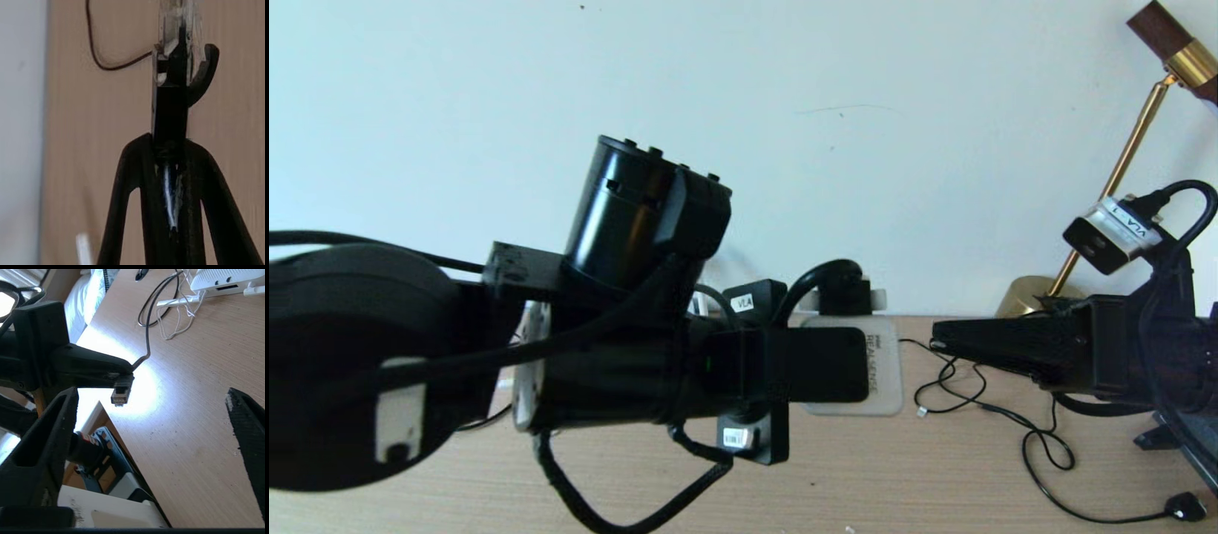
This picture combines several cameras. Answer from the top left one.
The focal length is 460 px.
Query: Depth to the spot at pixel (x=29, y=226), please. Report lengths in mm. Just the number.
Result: 526
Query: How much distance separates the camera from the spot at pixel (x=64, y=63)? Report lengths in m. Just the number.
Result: 0.549
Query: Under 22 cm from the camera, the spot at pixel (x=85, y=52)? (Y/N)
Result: N
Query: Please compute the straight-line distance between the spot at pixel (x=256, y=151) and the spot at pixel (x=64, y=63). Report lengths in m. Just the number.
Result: 0.262
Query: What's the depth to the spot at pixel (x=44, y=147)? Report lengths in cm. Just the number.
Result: 55.0
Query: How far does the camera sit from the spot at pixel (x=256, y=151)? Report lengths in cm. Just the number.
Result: 38.8
